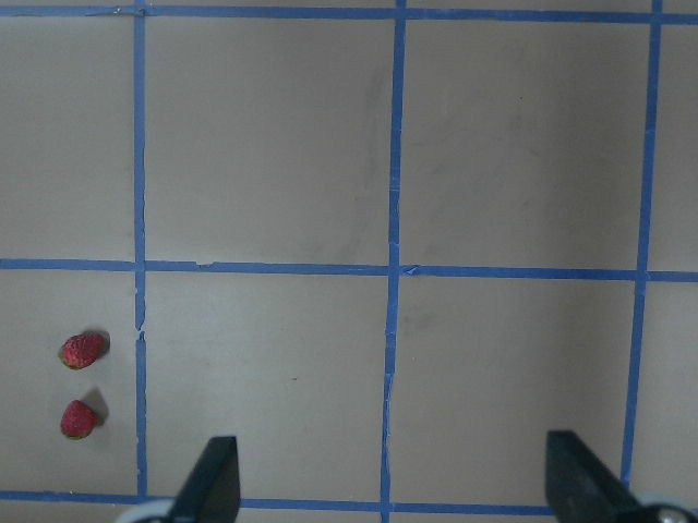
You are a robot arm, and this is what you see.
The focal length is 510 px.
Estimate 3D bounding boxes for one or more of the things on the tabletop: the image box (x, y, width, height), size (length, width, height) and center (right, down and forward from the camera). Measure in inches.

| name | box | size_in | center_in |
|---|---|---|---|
| red strawberry | [59, 333, 47, 36] | [1.2, 1.1, 1.2] | [-9.8, 3.3, 18.7] |
| red strawberry | [60, 400, 38, 39] | [1.3, 1.0, 1.1] | [-10.0, 5.9, 19.0] |

